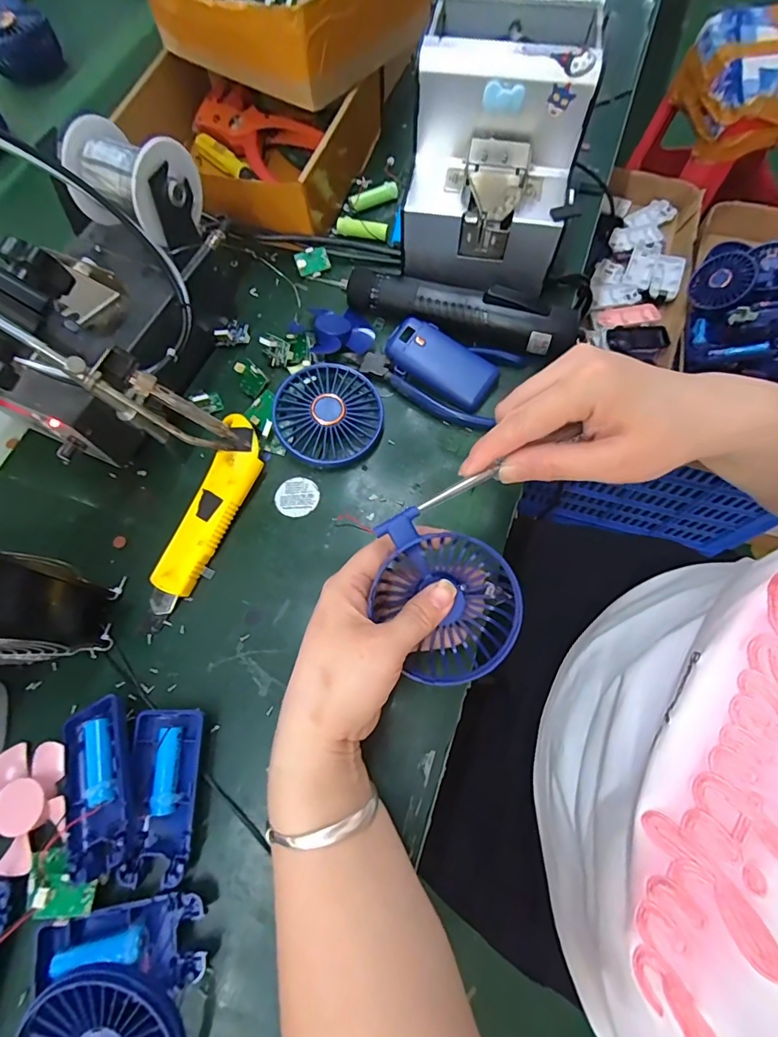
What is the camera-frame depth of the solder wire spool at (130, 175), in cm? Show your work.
Opposite edges: (57, 149), (202, 209)
Actual size across the view ≈ 11.3 cm
Apparent size = sqrt((202 - 57)^2 + (209 - 149)^2) = 157 px
Focal length ≈ 460 px
Distance from the camera = focal length * actual size / apparent size = 460 * 11.3 / 157 = 33.1 cm
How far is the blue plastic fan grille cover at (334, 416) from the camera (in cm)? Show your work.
Opposite edges: (272, 416), (384, 416)
Actual size across the view ≈ 9.1 cm
Apparent size = 384 - 272 = 112 px
Distance from the camera = focal length * actual size / apparent size = 460 * 9.1 / 112 = 37.4 cm
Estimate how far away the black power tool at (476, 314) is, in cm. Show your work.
Opposite edges: (346, 292), (577, 338)
Actual size across the view ≈ 20.1 cm
Apparent size = sqrt((577 - 346)^2 + (338 - 292)^2) = 236 px
Distance from the camera = focal length * actual size / apparent size = 460 * 20.1 / 236 = 39.2 cm
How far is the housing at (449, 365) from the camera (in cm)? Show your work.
Opposite edges: (392, 333), (488, 397)
Actual size across the view ≈ 9.6 cm
Apparent size = sqrt((488 - 392)^2 + (397 - 333)^2) = 115 px
Distance from the camera = focal length * actual size / apparent size = 460 * 9.6 / 115 = 38.4 cm
